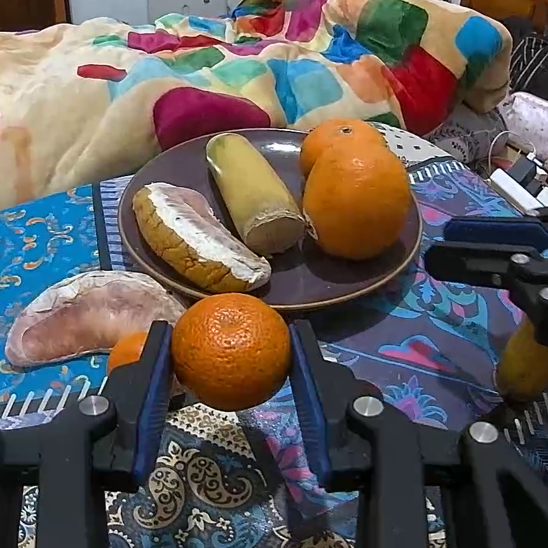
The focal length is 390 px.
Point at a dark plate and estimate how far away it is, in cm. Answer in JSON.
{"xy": [307, 278], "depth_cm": 20.9}
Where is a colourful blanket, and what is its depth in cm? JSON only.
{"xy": [0, 120], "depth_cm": 44.7}
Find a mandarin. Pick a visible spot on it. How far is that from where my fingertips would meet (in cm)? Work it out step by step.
Where the fingertips would meet: pixel (231, 335), depth ≈ 13.1 cm
Mandarin: pixel (229, 344), depth ≈ 10.1 cm
Forward = object depth − fingertip depth = 10.1 − 13.1 = -3.0 cm
Right of the fingertips ≈ -0.1 cm
Down from the fingertips ≈ -0.5 cm
Straight-line distance = √(forward² + right² + down²) = √((-3.0)² + (-0.1)² + (-0.5)²) = 3.0 cm
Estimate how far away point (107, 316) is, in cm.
18.4
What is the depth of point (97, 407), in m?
0.074
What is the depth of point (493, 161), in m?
0.682
